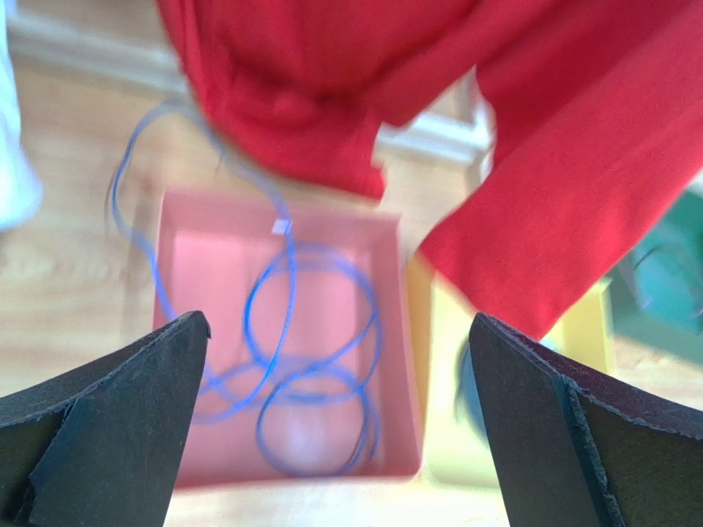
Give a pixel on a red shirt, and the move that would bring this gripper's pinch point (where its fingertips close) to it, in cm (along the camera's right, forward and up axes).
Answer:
(548, 143), offset (8.9, 5.7, 7.2)

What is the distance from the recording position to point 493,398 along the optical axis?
0.417 ft

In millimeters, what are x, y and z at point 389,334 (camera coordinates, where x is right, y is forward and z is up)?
(30, 384, -57)

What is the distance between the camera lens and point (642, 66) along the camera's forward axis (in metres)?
0.170

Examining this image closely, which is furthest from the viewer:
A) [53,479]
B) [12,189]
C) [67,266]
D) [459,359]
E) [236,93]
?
[459,359]

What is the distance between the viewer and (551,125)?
206 mm

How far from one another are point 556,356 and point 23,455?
0.332 feet

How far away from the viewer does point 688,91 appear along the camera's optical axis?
0.161 metres

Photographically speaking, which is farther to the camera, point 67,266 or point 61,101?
point 61,101

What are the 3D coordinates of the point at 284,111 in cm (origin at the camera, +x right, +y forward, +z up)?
(-5.6, 39.5, 12.6)

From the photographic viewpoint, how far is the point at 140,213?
38.3 centimetres

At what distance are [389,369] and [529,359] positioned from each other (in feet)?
0.915

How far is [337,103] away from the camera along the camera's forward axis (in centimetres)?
40.6

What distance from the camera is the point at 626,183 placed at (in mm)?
186

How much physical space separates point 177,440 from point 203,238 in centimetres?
29.0

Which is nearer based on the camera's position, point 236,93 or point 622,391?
point 622,391

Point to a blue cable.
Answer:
(305,379)

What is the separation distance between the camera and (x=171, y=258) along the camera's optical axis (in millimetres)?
375

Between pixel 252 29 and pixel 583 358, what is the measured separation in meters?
0.404
